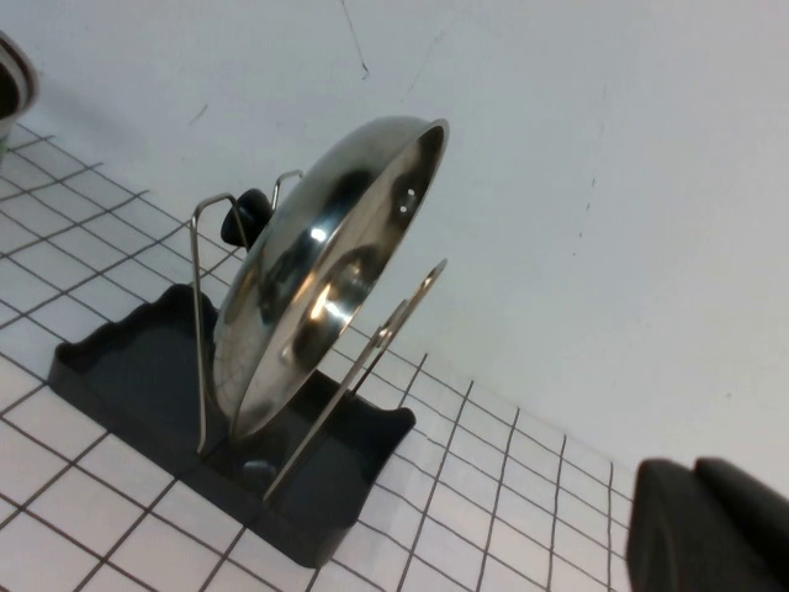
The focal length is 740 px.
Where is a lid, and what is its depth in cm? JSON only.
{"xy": [322, 253], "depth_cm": 34.1}
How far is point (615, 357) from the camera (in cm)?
64.6
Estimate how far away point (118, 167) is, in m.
0.693
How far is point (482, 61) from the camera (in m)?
0.571
